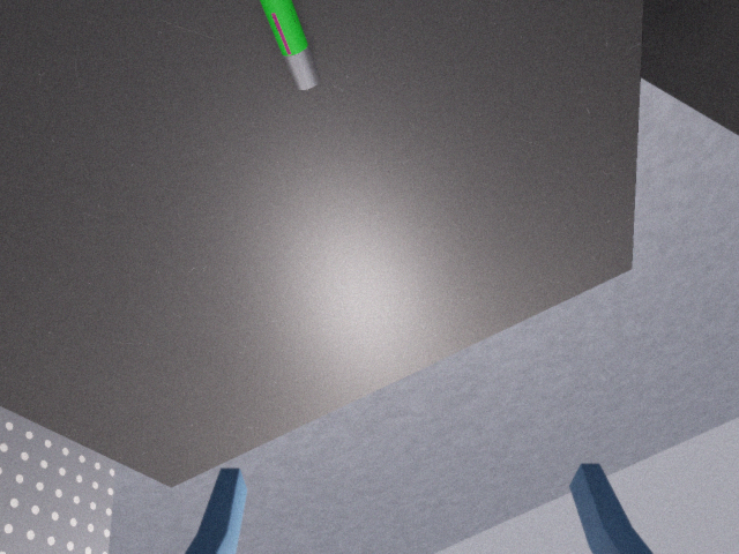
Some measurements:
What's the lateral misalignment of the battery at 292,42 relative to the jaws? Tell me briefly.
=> My estimate is 2.2 inches left.
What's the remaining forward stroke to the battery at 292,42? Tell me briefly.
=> Around 10.8 inches forward.
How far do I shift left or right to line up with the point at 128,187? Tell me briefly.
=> I'd say 7.3 inches left.
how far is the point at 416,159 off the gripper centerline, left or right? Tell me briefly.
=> Looks like 1.3 inches right.
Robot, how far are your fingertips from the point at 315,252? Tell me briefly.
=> roughly 13.7 inches
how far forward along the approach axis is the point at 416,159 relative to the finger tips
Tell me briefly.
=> Roughly 12.7 inches.
